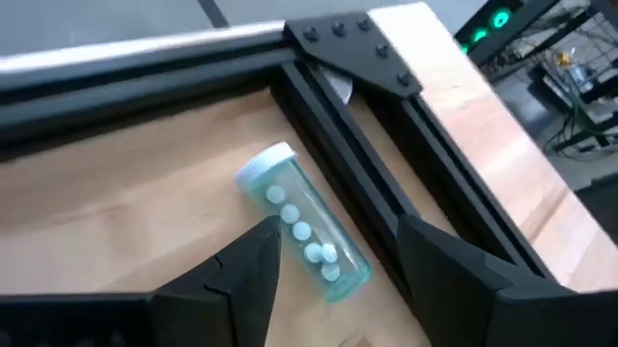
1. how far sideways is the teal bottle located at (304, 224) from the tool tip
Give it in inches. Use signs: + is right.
-0.6
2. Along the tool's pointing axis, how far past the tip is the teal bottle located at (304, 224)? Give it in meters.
0.016
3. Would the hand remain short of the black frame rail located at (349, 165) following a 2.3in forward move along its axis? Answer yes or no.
no
